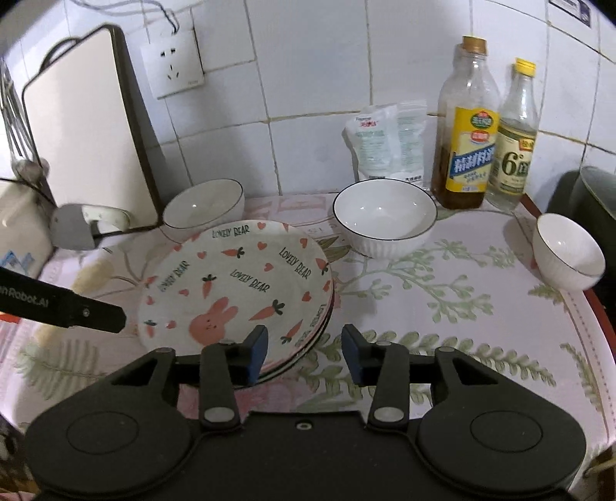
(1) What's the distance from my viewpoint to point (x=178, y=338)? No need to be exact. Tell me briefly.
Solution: Around 257 millimetres.
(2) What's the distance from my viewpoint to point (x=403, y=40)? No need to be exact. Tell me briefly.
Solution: Around 273 millimetres.
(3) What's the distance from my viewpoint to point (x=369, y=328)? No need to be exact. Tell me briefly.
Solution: Around 272 millimetres.
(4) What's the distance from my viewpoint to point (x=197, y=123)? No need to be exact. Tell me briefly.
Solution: Around 374 millimetres.
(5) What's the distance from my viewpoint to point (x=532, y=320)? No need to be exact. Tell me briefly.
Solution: Around 245 millimetres.
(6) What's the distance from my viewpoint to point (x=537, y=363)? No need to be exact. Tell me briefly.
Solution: Around 210 millimetres.
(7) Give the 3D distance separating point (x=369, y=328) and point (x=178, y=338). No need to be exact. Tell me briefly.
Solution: approx 188 millimetres
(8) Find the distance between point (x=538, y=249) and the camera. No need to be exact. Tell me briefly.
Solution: Point (x=538, y=249) sits about 265 millimetres away.
